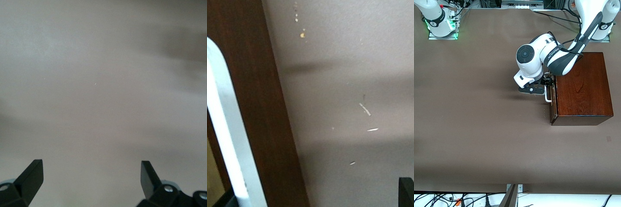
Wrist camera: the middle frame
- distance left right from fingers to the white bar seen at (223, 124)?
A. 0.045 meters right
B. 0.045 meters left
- B
